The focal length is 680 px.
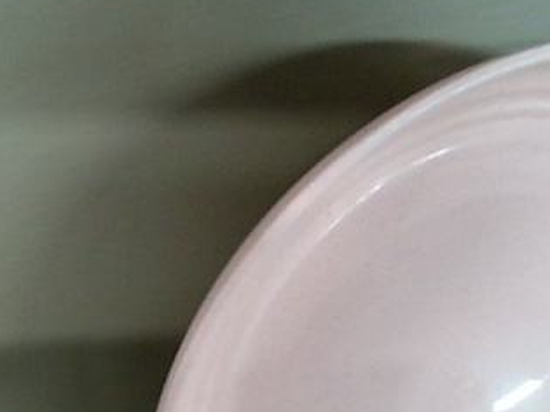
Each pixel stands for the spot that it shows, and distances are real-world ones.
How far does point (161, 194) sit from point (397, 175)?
0.057 meters

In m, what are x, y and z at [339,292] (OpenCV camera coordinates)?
(0.016, 0.023, 0.177)

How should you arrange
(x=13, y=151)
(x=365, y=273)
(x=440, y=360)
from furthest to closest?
(x=440, y=360) → (x=365, y=273) → (x=13, y=151)

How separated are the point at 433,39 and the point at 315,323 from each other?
0.251 feet

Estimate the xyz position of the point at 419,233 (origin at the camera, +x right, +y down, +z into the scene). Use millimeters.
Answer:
(36, 7, 178)

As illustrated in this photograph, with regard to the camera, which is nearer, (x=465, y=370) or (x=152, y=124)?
(x=152, y=124)

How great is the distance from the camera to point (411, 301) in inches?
7.37

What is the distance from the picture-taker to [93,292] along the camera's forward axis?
17.2 cm

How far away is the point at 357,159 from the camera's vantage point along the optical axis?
0.475ft

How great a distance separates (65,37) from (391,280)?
10.2 cm

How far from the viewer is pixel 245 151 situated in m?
0.171

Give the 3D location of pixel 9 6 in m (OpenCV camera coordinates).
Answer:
(-0.059, -0.044, 0.148)

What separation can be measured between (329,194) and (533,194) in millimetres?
64

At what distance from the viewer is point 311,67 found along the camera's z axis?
170mm

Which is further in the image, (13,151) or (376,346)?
(376,346)

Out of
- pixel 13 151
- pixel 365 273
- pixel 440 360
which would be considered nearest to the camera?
pixel 13 151

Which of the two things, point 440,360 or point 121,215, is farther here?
point 440,360

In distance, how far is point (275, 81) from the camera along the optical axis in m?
0.168

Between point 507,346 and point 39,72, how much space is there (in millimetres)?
150

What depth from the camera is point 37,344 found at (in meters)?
0.172

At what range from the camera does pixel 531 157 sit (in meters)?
0.178

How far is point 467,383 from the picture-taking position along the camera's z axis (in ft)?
0.669
